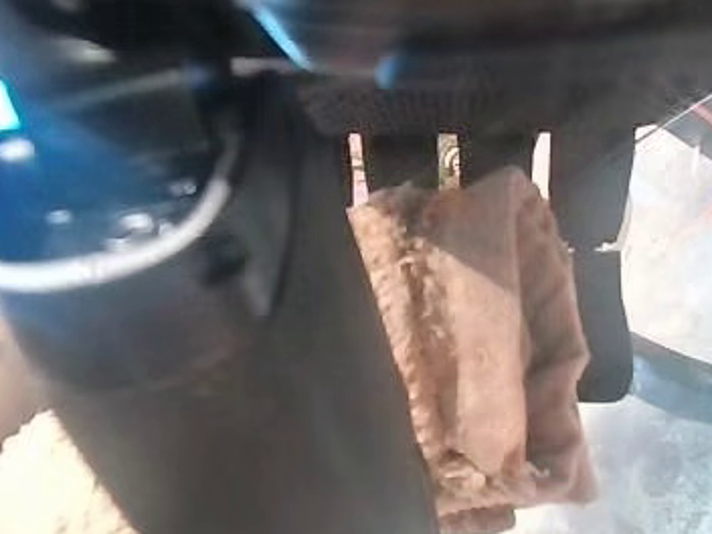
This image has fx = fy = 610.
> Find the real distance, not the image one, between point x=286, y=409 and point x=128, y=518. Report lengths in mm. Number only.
25
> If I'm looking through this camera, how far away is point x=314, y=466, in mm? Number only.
66
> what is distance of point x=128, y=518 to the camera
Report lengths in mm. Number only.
70
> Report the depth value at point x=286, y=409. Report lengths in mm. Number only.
62
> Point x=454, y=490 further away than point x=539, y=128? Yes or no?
yes
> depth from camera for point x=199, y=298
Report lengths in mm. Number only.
55
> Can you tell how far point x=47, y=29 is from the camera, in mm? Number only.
53
